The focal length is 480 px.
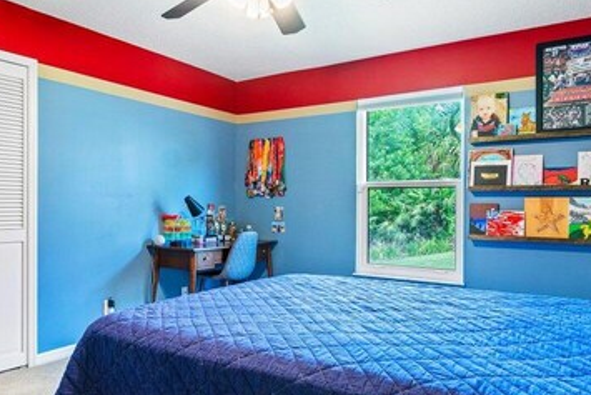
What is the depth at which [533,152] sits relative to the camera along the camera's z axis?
3.58m

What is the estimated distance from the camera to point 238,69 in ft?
15.3

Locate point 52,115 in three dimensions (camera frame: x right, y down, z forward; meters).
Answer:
(-1.73, -0.58, 3.35)

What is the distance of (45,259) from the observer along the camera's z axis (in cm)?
332

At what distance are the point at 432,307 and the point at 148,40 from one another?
3.00 m

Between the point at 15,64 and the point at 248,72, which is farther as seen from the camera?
the point at 248,72

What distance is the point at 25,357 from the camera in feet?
10.5

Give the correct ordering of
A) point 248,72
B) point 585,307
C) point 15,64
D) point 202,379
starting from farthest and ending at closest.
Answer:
point 248,72 → point 15,64 → point 585,307 → point 202,379

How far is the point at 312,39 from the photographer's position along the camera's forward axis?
383 centimetres

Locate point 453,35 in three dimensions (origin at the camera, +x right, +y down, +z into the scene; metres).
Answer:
(1.21, -1.24, 3.77)

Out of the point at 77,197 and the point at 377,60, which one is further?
the point at 377,60

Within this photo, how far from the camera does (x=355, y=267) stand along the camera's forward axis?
435 cm

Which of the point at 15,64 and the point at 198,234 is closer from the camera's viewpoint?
the point at 15,64

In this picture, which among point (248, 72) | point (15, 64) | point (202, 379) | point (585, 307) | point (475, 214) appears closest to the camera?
point (202, 379)

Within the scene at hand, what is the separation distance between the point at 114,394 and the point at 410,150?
123 inches

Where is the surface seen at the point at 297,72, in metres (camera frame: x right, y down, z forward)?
(0.01, -1.21, 4.68)

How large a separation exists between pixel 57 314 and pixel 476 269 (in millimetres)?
3132

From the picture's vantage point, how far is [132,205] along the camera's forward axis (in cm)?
395

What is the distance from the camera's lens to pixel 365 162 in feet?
14.4

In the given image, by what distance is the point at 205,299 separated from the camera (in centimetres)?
231

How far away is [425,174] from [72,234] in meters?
2.85

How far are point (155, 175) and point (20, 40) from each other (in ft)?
4.81

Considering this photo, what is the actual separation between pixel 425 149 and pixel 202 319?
2.79 m
